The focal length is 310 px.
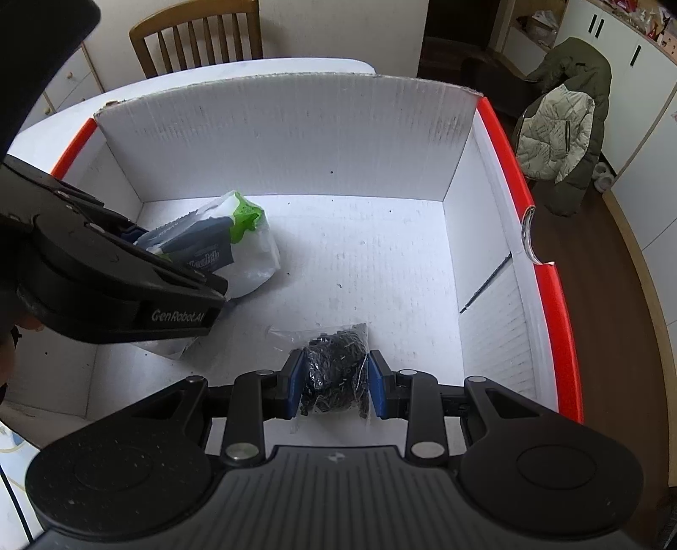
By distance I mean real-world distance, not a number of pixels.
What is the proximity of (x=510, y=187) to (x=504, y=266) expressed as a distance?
0.040m

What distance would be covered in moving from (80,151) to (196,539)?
239 millimetres

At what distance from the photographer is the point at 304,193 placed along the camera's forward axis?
0.249 metres

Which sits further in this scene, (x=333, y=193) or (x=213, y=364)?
(x=333, y=193)

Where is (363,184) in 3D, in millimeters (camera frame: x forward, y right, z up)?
(238, 22, 77)

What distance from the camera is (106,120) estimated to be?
16.5 cm

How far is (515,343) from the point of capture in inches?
5.04

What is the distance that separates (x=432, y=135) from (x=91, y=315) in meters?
0.210

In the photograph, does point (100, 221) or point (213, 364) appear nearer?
point (100, 221)

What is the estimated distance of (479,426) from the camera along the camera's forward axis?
0.223 ft

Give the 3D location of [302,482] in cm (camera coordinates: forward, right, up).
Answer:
(4.8, -0.6, -3.5)

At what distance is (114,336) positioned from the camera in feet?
0.233

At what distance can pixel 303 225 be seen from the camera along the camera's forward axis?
0.238 metres

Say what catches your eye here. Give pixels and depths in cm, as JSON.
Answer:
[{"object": "white corrugated box", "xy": [295, 140], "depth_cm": 20.2}]

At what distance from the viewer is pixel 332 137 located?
20.0cm

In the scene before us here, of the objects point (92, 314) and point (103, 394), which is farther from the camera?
point (103, 394)

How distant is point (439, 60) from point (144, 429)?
8.488ft

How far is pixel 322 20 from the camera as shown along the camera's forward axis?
800mm
